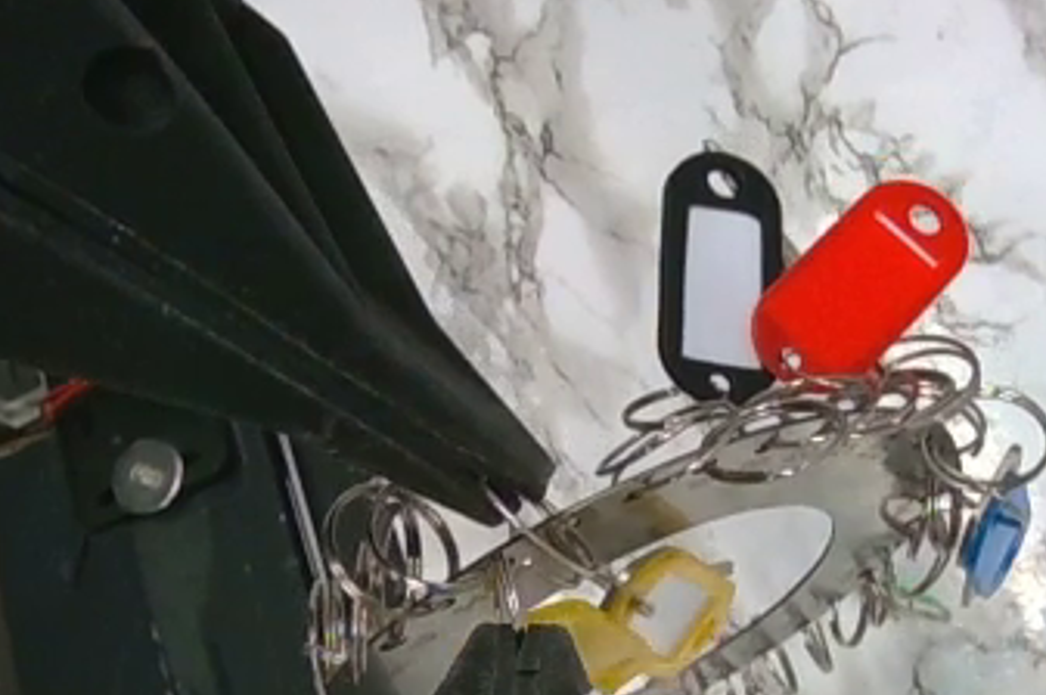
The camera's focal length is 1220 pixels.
Prompt: A bar sliding in from the left side of the image would reach which one last, the red tag near (892, 252) or the yellow-tagged key near (665, 615)?
Response: the red tag

Prompt: Would a gripper moving from the red tag near (892, 252) to the yellow-tagged key near (665, 615) need to go leftward in the frame?
Response: yes

